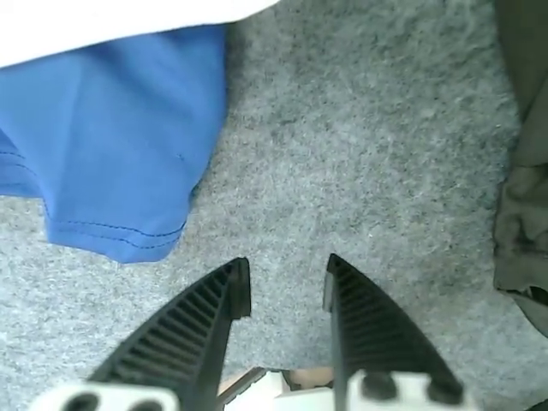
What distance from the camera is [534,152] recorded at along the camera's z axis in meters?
0.168

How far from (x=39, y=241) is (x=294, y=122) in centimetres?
13.8

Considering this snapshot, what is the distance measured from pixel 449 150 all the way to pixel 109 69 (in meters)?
0.144

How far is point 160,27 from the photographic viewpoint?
0.117 meters

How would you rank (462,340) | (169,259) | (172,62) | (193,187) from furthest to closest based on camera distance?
(462,340) → (169,259) → (193,187) → (172,62)

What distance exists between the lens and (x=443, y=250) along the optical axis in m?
0.206

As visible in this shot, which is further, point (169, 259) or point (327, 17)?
point (169, 259)

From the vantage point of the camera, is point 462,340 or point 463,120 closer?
point 463,120

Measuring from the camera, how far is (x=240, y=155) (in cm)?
17.3

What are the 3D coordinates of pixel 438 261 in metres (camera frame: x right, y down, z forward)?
(0.090, 0.030, 0.210)

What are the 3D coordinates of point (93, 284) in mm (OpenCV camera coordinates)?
(-95, 42, 207)

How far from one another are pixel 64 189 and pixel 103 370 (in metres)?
0.075

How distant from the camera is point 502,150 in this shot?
17.8 centimetres

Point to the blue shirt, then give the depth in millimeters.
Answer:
(112, 138), 127 millimeters

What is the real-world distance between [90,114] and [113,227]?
4.6cm

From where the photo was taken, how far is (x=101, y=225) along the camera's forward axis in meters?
0.148

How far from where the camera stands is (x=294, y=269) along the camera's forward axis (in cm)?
20.6

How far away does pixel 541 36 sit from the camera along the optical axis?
140 mm
